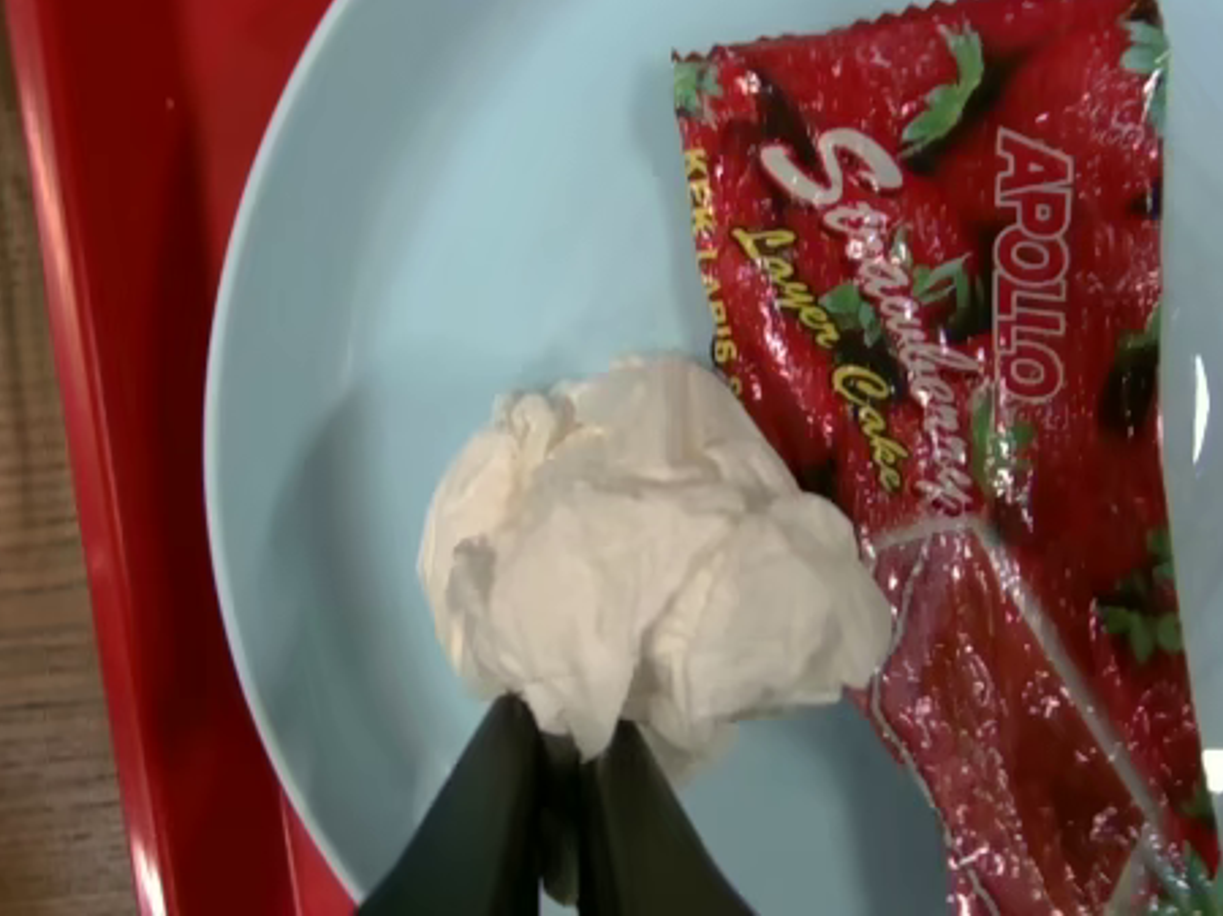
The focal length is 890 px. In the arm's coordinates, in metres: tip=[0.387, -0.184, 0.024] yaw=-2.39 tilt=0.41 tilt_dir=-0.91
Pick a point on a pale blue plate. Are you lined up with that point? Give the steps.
Pale blue plate: at (460, 259)
Spot straight below the gripper: (552, 656)
Offset right in the picture ≈ -0.012 m
Offset up in the picture ≈ 0.054 m
Picture right, in the arm's axes = (cos(yaw), sin(yaw)) = (cos(-2.39), sin(-2.39)) = (-0.731, -0.683)
Picture up, in the arm's axes = (-sin(yaw), cos(yaw)) = (0.683, -0.731)
Move = offset right · picture right + offset up · picture up = -0.012 · (-0.731, -0.683) + 0.054 · (0.683, -0.731) = (0.046, -0.031) m
Target = tip + move = (0.387, -0.184) + (0.046, -0.031) = (0.433, -0.215) m
Distance to move = √(0.046² + (-0.031)²) = 0.055 m
Lined up (within 0.02 m)? 0.055 ≥ 0.02, so no
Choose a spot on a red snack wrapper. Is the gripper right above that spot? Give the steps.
Red snack wrapper: at (925, 145)
Spot straight below the gripper: (552, 656)
Offset right in the picture ≈ 0.043 m
Offset up in the picture ≈ 0.067 m
Picture right, in the arm's axes = (cos(yaw), sin(yaw)) = (cos(-2.39), sin(-2.39)) = (-0.731, -0.683)
Picture up, in the arm's axes = (-sin(yaw), cos(yaw)) = (0.683, -0.731)
Move = offset right · picture right + offset up · picture up = 0.043 · (-0.731, -0.683) + 0.067 · (0.683, -0.731) = (0.014, -0.078) m
Target = tip + move = (0.387, -0.184) + (0.014, -0.078) = (0.401, -0.262) m
Distance to move = √(0.014² + (-0.078)²) = 0.079 m
Lined up (within 0.02 m)? 0.079 ≥ 0.02, so no
